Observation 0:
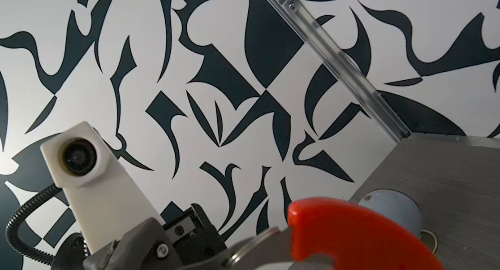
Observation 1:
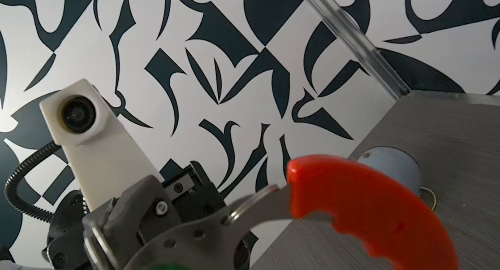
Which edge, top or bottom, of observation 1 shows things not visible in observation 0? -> bottom
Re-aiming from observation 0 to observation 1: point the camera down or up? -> down
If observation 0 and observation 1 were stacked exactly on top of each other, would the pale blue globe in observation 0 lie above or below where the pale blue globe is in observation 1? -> below
